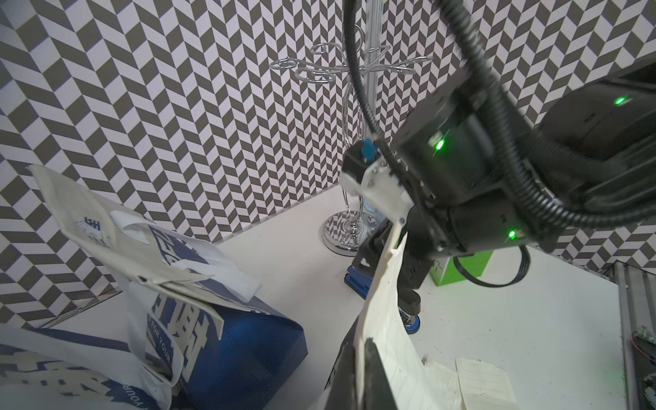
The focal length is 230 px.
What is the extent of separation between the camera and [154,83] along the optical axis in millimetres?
369

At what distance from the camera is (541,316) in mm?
407

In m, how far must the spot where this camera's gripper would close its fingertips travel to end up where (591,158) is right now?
0.153

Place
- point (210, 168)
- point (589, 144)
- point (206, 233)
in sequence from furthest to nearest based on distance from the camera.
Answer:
1. point (206, 233)
2. point (210, 168)
3. point (589, 144)

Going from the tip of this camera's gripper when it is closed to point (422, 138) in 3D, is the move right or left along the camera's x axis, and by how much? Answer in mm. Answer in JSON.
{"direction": "right", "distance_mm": 45}

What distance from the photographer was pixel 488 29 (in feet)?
1.650

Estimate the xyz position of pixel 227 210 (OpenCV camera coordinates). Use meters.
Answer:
(-0.287, -0.021, 0.540)

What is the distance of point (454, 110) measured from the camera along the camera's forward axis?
130mm

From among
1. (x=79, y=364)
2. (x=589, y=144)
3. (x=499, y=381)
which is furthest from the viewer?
(x=499, y=381)

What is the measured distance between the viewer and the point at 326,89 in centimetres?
61.7

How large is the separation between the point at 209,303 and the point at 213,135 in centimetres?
41.3

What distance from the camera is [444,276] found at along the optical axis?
1.426 feet

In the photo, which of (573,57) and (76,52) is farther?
(573,57)

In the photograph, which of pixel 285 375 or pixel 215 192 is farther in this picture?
pixel 215 192

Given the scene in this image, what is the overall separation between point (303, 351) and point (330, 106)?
58.3 cm

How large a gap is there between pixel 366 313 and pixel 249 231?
0.540 meters

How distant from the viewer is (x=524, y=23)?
1.519 feet

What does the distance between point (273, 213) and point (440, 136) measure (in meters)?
0.576

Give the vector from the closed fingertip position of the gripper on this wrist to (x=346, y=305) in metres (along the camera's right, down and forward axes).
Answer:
(-0.003, 0.093, 0.314)

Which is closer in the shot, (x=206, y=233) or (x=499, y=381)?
(x=499, y=381)

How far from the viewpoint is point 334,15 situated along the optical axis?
554 millimetres

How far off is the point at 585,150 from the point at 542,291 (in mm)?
445

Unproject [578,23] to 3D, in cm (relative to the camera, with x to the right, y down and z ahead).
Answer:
(41.8, -34.0, 41.9)

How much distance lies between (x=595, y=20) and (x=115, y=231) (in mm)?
742

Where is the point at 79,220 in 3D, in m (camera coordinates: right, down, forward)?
(-0.189, 0.000, 0.161)

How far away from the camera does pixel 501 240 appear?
163 mm

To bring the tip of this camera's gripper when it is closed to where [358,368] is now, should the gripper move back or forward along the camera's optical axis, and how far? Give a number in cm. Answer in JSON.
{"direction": "back", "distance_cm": 2.0}
